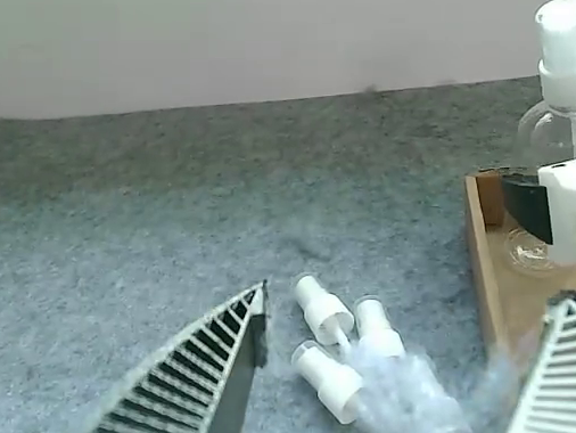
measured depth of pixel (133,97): 486 mm
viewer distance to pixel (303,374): 259 mm
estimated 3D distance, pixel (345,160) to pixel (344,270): 108 mm
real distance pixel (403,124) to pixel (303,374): 227 mm
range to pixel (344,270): 311 mm
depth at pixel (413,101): 426 mm
